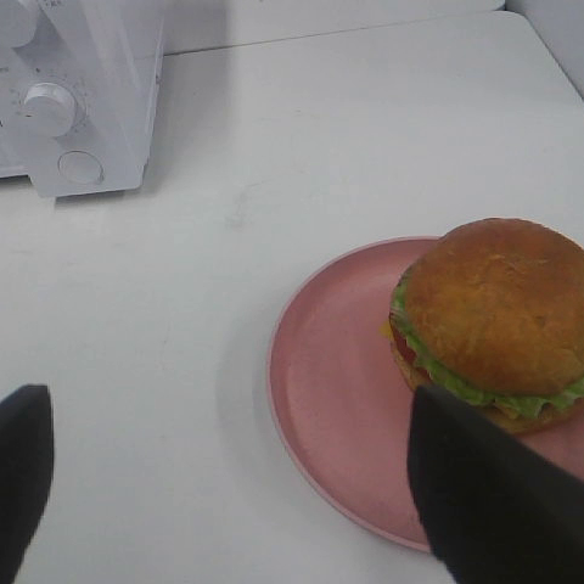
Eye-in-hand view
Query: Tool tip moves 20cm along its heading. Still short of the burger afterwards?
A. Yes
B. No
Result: B
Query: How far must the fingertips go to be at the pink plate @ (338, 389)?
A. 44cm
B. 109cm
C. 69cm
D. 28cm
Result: D
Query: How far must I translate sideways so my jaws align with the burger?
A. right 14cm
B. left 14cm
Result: A
